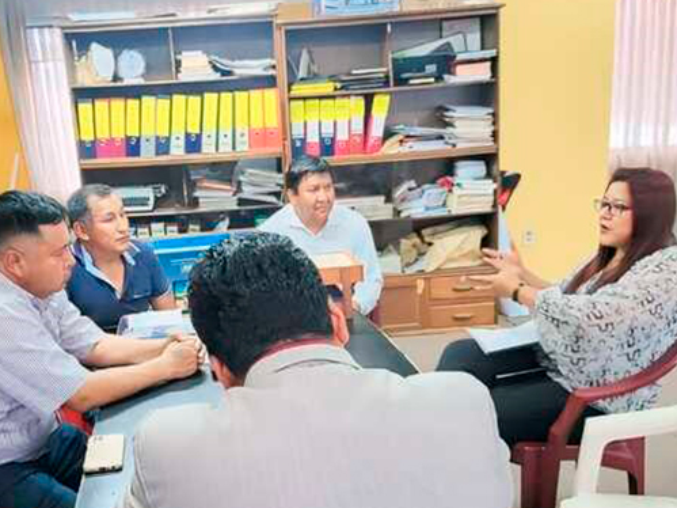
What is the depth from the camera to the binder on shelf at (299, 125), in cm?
437.1
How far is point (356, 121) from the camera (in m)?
4.363
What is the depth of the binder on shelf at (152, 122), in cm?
437.9
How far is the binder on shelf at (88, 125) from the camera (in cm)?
437.3
